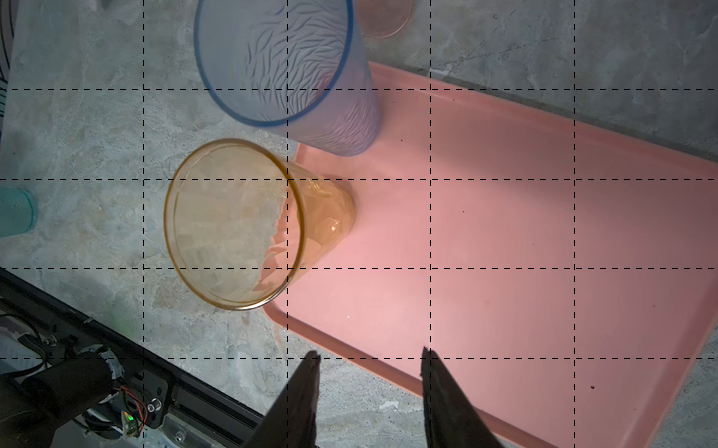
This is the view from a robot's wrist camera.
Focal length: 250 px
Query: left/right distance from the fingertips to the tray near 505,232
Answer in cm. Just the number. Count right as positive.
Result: +12.8
